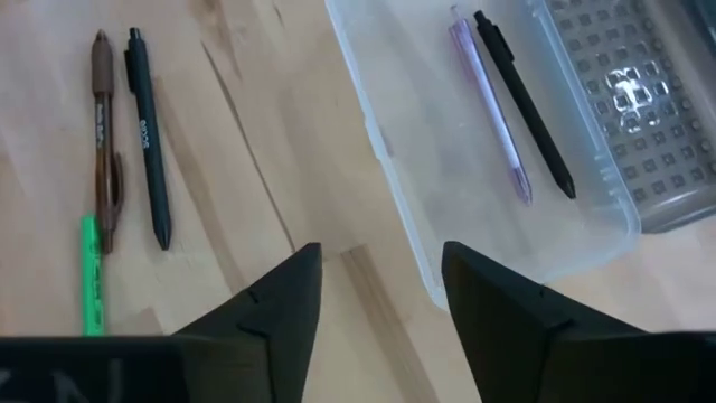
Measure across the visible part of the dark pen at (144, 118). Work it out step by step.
Physical size ~ 14.4 cm
Edge pixels: (132, 28), (163, 248)
Size in pixels = sqrt((163 - 132)**2 + (248 - 28)**2) = 222 px
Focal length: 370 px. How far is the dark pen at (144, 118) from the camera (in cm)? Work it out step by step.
Depth = focal length * physical size / size in pixels = 370 * 14.4 / 222 = 24.0 cm
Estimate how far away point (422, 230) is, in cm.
23.8
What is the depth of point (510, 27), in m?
0.268
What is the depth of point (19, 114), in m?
0.222
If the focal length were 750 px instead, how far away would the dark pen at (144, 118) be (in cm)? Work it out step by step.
Depth = focal length * physical size / size in pixels = 750 * 14.4 / 222 = 48.6 cm
